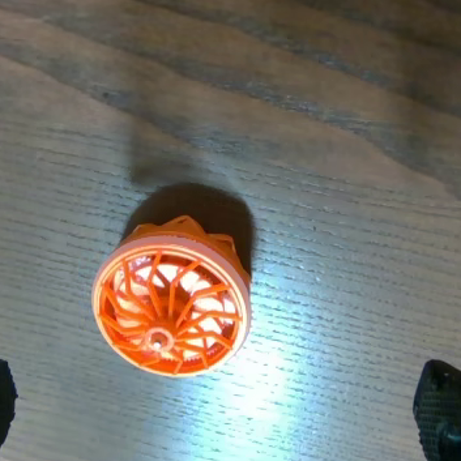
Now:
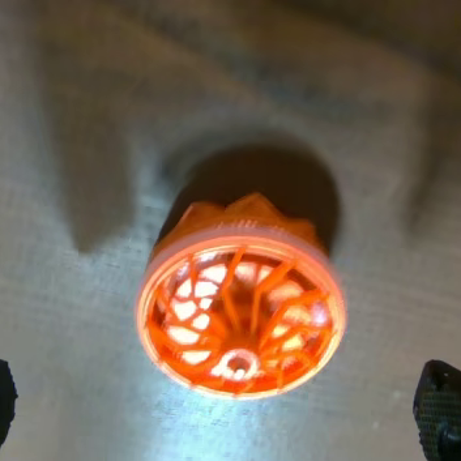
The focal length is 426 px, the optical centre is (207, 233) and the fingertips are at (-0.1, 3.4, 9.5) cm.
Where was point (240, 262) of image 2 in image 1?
[162, 262]
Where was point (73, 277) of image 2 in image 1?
[57, 286]
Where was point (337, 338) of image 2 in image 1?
[244, 324]
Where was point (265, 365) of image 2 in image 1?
[185, 342]
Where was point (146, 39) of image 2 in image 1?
[94, 107]
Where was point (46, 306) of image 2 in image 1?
[38, 309]
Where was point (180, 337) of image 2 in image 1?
[125, 324]
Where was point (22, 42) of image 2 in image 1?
[13, 113]
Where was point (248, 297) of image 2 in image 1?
[167, 289]
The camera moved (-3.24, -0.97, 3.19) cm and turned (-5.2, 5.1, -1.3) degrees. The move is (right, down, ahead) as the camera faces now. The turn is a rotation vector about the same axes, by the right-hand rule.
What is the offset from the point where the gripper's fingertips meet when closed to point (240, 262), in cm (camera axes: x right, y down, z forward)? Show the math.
Match in image 1: (162, 262)
Lens distortion: small
Corrected for the turn = (162, 262) rotated by (5.2, -5.1, 1.3) degrees = (123, 222)
Parallax in x = 123 - 240 = -117 px
Pixels from centre = 123 - 207 = -84 px
Depth = (focal length * move right - pixels from centre * move ahead) / parallax = (426 * (-3.24) - (-84) * 3.19) / (-117) = (-1380.24 - (-267.96)) / (-117) = -1112.28 / (-117) = 9.5 cm
Right of the camera = (x - centre x) * depth / focal length = (240 - 207) * 9.5 / 426 = 0.7 cm
Down from the camera = (y - centre y) * depth / focal length = (262 - 233) * 9.5 / 426 = 0.6 cm
Offset = (right, down, depth) - fingertips = (0.7, 0.6, 9.5) - (-0.1, 3.4, 9.5) = (0.8, -2.8, 0.0) cm
If I closed now, would that point be between the fingertips? no
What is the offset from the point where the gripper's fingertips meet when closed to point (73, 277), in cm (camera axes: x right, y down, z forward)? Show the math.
Match in image 1: (57, 286)
Lens distortion: small
Corrected for the turn = (57, 286) rotated by (5.2, -5.1, 1.3) degrees = (13, 244)
Parallax in x = 13 - 73 = -60 px
Pixels from centre = 13 - 207 = -194 px
Depth = (focal length * move right - pixels from centre * move ahead) / parallax = (426 * (-3.24) - (-194) * 3.19) / (-60) = (-1380.24 - (-618.86)) / (-60) = -761.38 / (-60) = 12.7 cm
Right of the camera = (x - centre x) * depth / focal length = (73 - 207) * 12.7 / 426 = -4.0 cm
Down from the camera = (y - centre y) * depth / focal length = (277 - 233) * 12.7 / 426 = 1.3 cm
Offset = (right, down, depth) - fingertips = (-4.0, 1.3, 12.7) - (-0.1, 3.4, 9.5) = (-3.9, -2.1, 3.2) cm
If I closed now, would that point be between the fingertips? no
